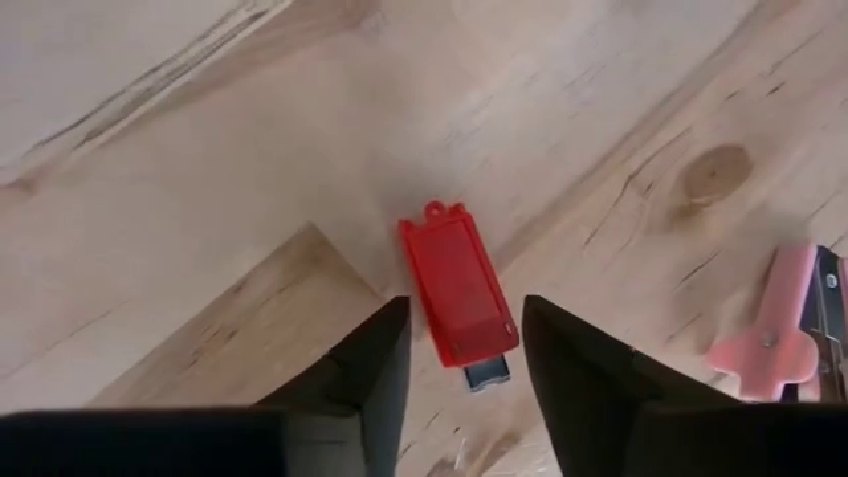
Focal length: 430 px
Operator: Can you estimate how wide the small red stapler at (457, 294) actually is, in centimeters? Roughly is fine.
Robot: 2 centimeters
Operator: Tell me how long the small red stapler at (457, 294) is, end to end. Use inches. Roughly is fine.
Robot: 2 inches
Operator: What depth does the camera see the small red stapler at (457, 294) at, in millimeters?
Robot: 101 millimeters
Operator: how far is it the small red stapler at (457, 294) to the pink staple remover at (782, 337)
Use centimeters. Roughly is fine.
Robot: 11 centimeters
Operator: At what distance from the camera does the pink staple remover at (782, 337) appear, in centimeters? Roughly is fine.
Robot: 13 centimeters
